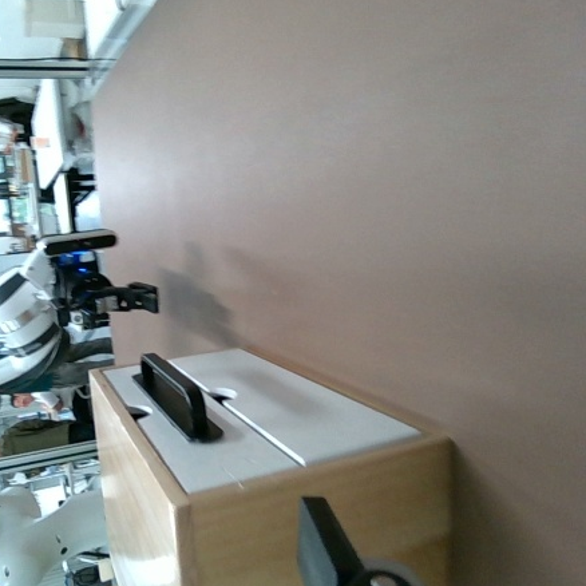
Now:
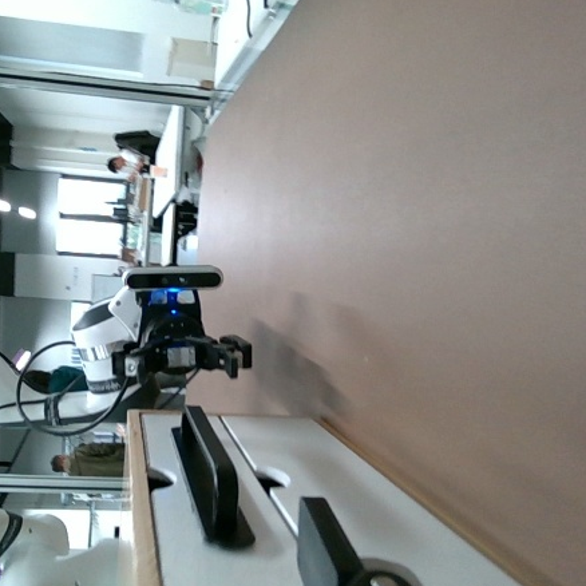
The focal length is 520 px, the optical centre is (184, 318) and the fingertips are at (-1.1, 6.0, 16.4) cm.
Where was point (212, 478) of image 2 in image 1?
[183, 398]
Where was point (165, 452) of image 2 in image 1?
[134, 394]
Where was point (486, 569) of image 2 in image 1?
[377, 417]
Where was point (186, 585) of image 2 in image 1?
[186, 467]
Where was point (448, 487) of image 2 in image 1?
[349, 374]
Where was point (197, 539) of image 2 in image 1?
[183, 441]
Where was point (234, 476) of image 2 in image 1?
[200, 394]
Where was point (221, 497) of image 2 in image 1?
[194, 409]
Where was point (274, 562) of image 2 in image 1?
[240, 442]
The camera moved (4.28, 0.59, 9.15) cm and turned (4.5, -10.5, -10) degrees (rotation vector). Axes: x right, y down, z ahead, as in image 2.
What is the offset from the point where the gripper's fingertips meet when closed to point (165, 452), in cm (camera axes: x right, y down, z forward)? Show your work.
Same point in image 1: (134, 394)
Lens distortion: small
Corrected for the turn = (134, 394) rotated by (-4.5, 10.5, 10) degrees = (213, 434)
Shift in x = 213 - 165 = 48 px
Pixels from centre = 213 - 184 = 29 px
Depth = (focal length × move right - pixels from centre × move ahead) / shift = (520 × 4.28 - 29 × 9.15) / 48 = (2225.6 - 265.35) / 48 = 1960.25 / 48 = 40.8 cm
Right of the camera = (x - centre x) × depth / focal length = (165 - 184) × 40.8 / 520 = -1.5 cm
Down from the camera = (y - centre y) × depth / focal length = (452 - 318) × 40.8 / 520 = 10.5 cm
Offset = (right, down, depth) - fingertips = (-1.5, 10.5, 40.8) - (-1.1, 6.0, 16.4) = (-0.4, 4.5, 24.4) cm
Would closing now pinch that exact spot? no
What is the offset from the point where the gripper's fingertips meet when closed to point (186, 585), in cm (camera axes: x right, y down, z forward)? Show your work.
Same point in image 1: (186, 467)
Lens distortion: small
Corrected for the turn = (186, 467) rotated by (-4.5, 10.5, 10) degrees = (252, 521)
Shift in x = 252 - 186 = 66 px
Pixels from centre = 252 - 184 = 68 px
Depth = (focal length × move right - pixels from centre × move ahead) / shift = (520 × 4.28 - 68 × 9.15) / 66 = (2225.6 - 622.2) / 66 = 1603.4 / 66 = 24.3 cm
Right of the camera ≈ 0.1 cm
Down from the camera ≈ 12.6 cm
Offset = (right, down, depth) - fingertips = (0.1, 12.6, 24.3) - (-1.1, 6.0, 16.4) = (1.2, 6.6, 7.9) cm
Would closing now pinch that exact spot? no
